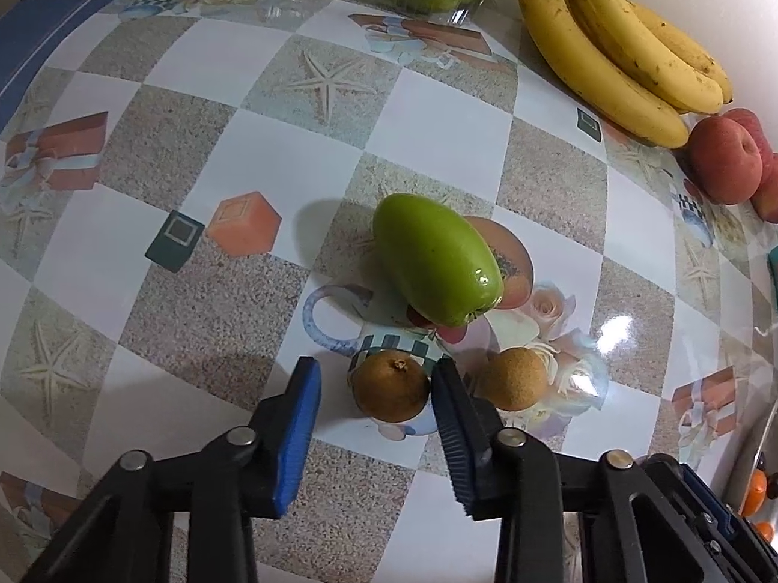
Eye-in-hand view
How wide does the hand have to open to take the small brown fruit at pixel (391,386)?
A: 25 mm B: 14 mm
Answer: A
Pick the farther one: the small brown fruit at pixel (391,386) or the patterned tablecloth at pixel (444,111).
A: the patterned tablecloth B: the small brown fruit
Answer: A
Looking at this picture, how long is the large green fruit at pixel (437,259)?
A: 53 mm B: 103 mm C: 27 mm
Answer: A
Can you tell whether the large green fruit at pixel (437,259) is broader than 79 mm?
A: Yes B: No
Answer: B
